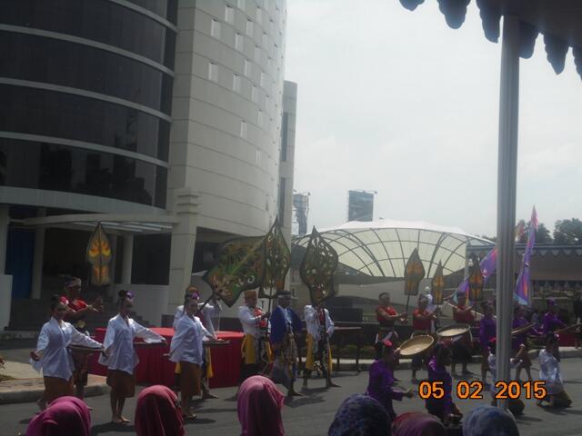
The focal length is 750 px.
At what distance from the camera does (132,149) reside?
30562mm

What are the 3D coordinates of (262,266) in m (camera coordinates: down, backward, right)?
(0.95, -14.54, -0.56)

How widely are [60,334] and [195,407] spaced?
2.85m

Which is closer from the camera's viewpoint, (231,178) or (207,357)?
(207,357)

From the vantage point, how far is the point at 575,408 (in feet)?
41.1

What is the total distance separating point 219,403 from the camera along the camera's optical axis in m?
12.1

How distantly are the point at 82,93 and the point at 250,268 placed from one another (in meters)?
16.9

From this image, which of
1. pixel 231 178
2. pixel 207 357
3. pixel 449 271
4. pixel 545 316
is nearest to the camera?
pixel 207 357

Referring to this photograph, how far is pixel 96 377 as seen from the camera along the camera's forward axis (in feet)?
44.9

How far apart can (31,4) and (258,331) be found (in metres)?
19.7

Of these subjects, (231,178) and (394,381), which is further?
(231,178)

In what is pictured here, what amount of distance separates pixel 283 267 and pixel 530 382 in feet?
17.5

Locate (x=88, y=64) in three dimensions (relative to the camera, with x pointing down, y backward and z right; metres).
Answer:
(-5.99, -28.97, -7.87)

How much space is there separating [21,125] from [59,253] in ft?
31.7

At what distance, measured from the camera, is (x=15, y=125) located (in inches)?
1082

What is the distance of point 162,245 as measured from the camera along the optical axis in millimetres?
34812

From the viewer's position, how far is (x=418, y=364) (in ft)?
51.8

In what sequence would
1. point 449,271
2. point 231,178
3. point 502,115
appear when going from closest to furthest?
point 502,115
point 231,178
point 449,271

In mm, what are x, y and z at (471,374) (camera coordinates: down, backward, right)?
(3494, -16594, 4020)

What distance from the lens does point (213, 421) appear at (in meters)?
10.5

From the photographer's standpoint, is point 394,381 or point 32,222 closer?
point 394,381

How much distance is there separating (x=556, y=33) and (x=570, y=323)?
25.6 meters

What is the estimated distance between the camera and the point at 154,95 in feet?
104
